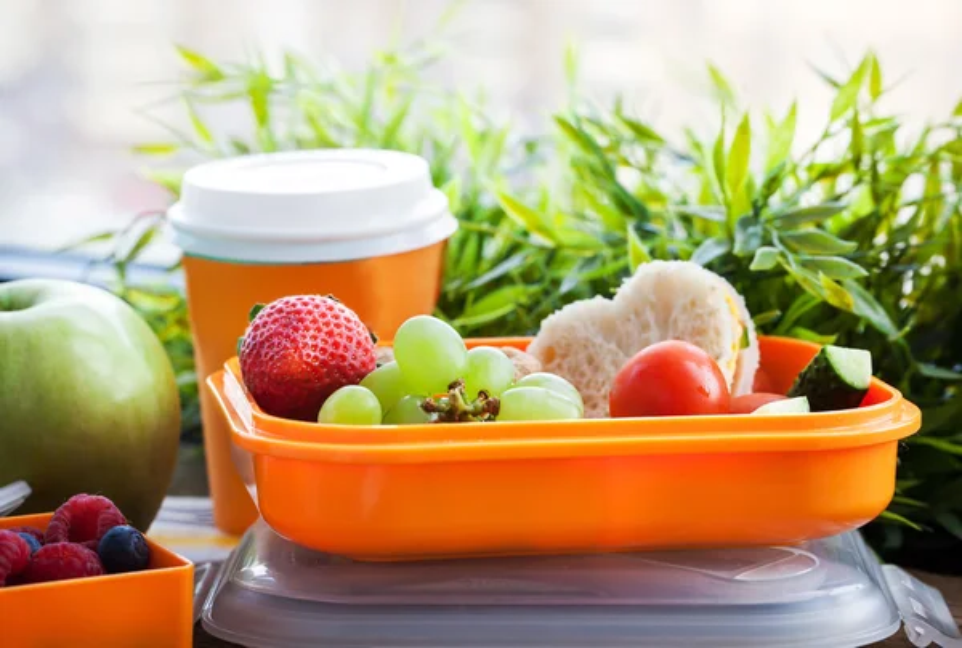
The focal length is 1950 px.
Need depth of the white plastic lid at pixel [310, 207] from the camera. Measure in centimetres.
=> 60.2 centimetres
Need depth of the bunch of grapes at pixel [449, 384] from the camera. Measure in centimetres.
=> 52.4 centimetres
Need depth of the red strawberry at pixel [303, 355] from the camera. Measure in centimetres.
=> 52.2 centimetres
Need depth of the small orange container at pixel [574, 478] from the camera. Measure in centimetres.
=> 50.2 centimetres
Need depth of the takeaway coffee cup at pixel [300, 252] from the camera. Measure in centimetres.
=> 60.3 centimetres
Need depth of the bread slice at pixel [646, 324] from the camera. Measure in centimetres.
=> 58.7 centimetres
